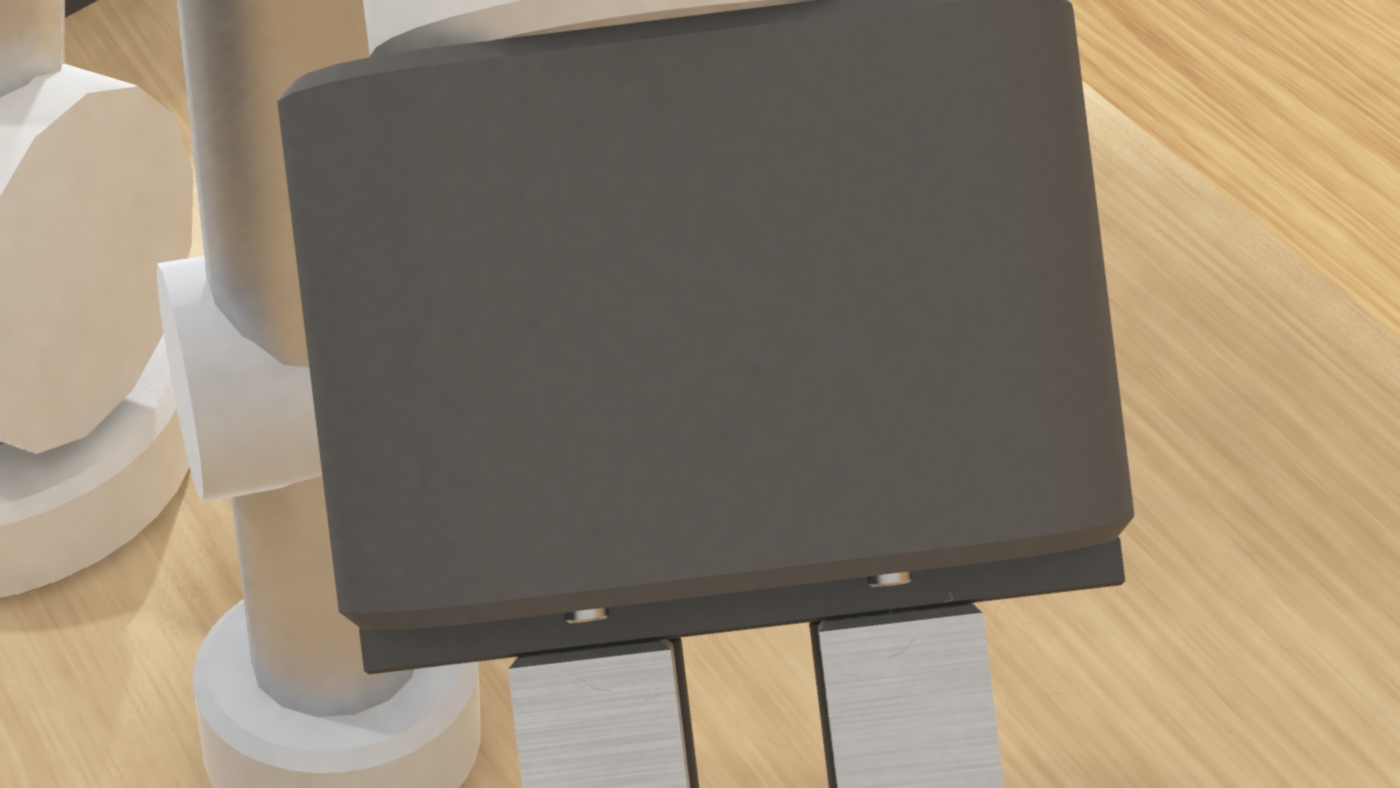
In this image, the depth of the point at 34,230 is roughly 69.2 centimetres.
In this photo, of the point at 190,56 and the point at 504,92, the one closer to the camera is the point at 504,92.
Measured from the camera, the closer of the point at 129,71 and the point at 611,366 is the point at 611,366.
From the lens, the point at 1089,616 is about 75.7 centimetres away.
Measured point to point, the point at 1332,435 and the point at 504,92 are 59.0 centimetres apart.
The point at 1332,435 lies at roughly 82.4 centimetres from the camera.
